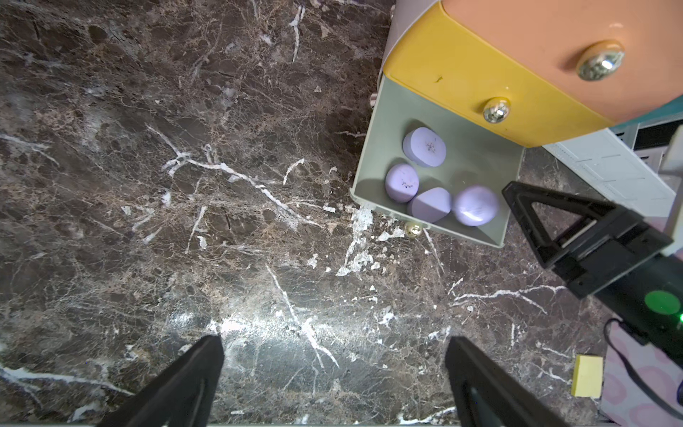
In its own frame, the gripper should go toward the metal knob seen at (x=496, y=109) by 0.16 m to the right and 0.07 m up.
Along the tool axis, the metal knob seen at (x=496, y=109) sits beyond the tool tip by 0.18 m.
